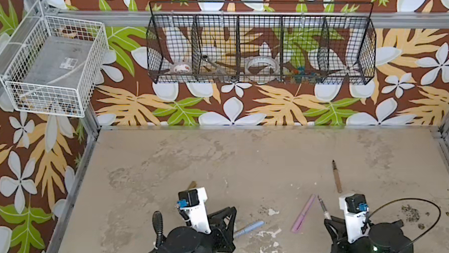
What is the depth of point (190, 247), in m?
0.61
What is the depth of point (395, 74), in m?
1.10
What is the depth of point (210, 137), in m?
1.21
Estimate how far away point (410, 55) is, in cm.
105.3
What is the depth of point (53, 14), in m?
0.93
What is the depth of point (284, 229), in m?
0.99
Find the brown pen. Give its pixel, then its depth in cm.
(337, 179), 109.6 cm
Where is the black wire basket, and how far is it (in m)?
(240, 42), 0.984 m
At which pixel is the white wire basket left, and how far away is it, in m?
(54, 65), 0.877 m
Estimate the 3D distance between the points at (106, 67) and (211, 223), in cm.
63.5
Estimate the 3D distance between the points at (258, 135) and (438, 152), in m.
0.58
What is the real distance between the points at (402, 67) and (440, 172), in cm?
33.8
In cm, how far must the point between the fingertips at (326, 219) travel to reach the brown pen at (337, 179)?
29.8
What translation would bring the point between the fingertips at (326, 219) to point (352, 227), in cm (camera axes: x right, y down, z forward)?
2.8, -0.1, -10.7
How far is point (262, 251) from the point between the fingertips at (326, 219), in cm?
21.4
